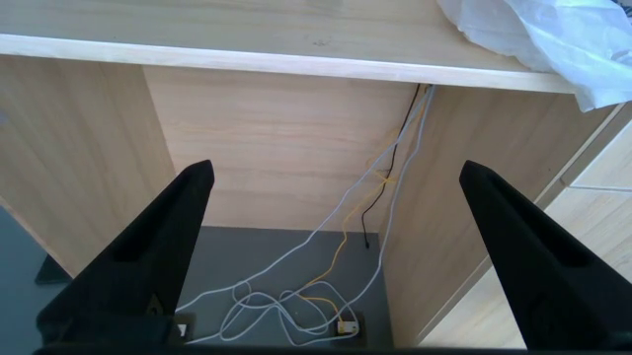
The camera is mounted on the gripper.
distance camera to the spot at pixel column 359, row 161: 102.8 cm
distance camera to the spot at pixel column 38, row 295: 99.3 cm
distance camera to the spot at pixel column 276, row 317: 107.2 cm
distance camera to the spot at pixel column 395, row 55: 29.7 cm
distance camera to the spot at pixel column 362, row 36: 32.8 cm
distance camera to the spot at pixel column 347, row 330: 106.3 cm
